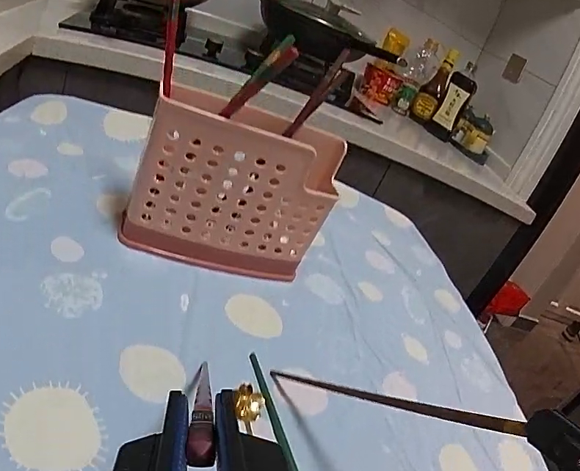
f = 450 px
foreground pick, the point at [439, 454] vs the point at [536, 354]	point at [439, 454]
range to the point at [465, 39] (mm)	1472
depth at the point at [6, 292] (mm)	285
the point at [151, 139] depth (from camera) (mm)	355
